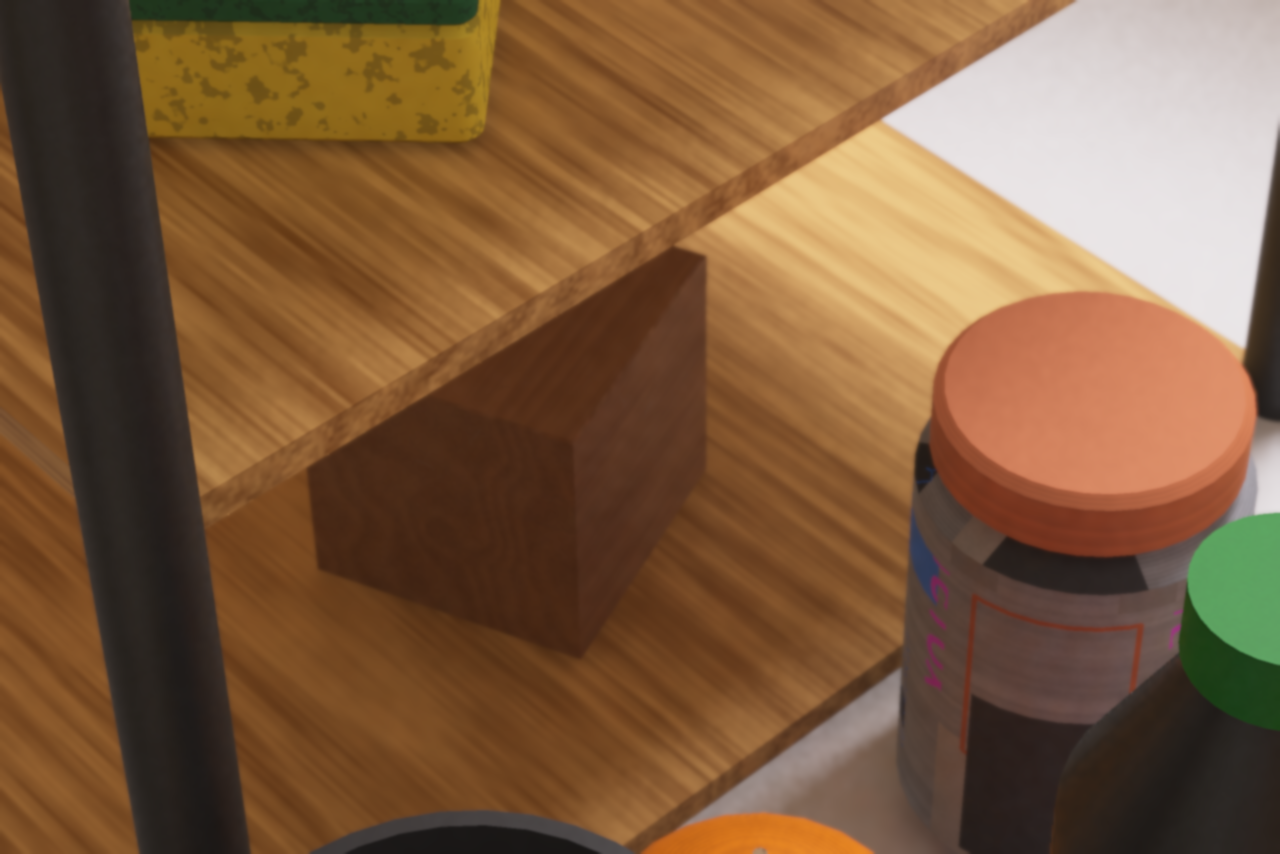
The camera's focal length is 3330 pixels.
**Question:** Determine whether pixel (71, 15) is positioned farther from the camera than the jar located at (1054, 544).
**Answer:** No.

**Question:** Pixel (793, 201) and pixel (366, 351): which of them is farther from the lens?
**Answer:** Pixel (793, 201) is further.

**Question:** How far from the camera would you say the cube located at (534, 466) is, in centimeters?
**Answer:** The camera is 63 cm from the cube located at (534, 466).

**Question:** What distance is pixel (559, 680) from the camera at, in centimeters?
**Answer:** Looks like 66 cm.

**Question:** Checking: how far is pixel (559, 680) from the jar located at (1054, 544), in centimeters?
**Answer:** Straight line: 13 cm.

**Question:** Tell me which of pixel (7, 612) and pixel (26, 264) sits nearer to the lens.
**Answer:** Pixel (26, 264) is nearer.

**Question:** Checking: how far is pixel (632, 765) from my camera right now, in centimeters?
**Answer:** Somewhere near 65 cm.

